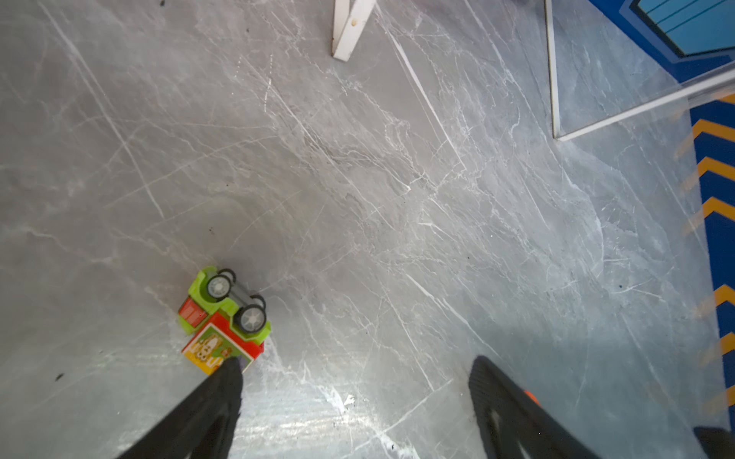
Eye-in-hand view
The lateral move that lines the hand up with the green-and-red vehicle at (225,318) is 6.5 cm left.
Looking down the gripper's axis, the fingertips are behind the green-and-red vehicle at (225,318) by 3.4 cm.
